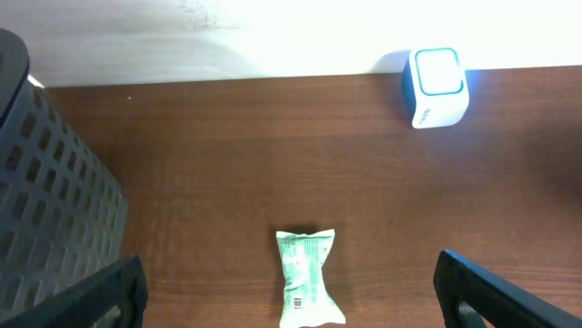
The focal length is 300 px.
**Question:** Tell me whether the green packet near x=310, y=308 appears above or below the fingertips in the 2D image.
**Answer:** below

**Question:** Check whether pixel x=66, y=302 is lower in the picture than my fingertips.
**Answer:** yes

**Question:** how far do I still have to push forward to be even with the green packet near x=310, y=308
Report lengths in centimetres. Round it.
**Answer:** approx. 19 centimetres

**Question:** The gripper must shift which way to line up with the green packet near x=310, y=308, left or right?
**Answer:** right

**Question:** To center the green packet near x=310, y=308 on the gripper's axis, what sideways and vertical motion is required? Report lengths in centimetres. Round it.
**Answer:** right: 2 centimetres and down: 26 centimetres

